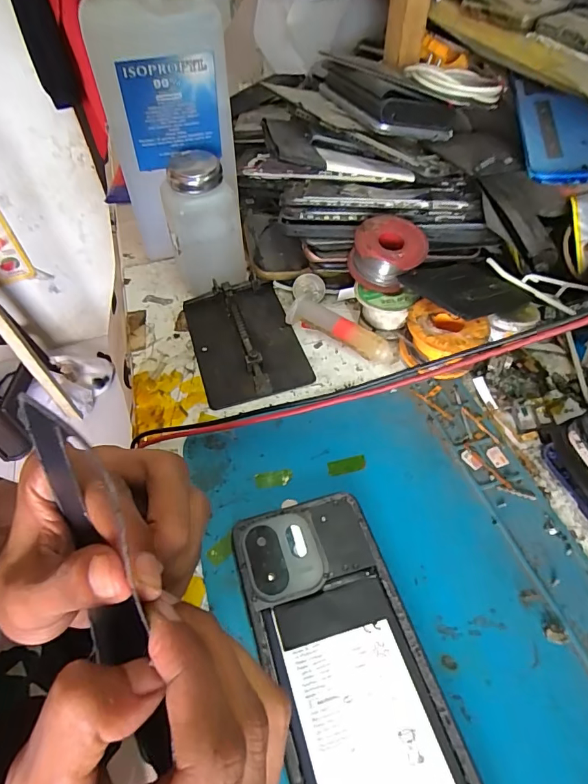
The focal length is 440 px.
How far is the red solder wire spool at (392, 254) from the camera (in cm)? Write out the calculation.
Opposite edges: (349, 254), (427, 254)
Real size ≈ 5.9 cm
Size in pixels = 427 − 349 = 78 px
Depth = focal length × real size / size in pixels = 440 × 5.9 / 78 = 33.3 cm
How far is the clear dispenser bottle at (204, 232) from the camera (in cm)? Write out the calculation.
Opposite edges: (187, 150), (220, 286)
Real size ≈ 11.4 cm
Size in pixels = √((220 − 187)² + (286 − 150)²) = 140 px
Depth = focal length × real size / size in pixels = 440 × 11.4 / 140 = 35.8 cm
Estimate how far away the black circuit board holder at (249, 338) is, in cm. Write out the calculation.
Opposite edges: (227, 286), (259, 399)
Real size ≈ 9.2 cm
Size in pixels = √((259 − 227)² + (399 − 286)²) = 117 px
Depth = focal length × real size / size in pixels = 440 × 9.2 / 117 = 34.6 cm
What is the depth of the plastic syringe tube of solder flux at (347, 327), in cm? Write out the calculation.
Opposite edges: (290, 306), (394, 356)
Real size ≈ 8.8 cm
Size in pixels = √((394 − 290)² + (356 − 306)²) = 115 px
Depth = focal length × real size / size in pixels = 440 × 8.8 / 115 = 33.7 cm
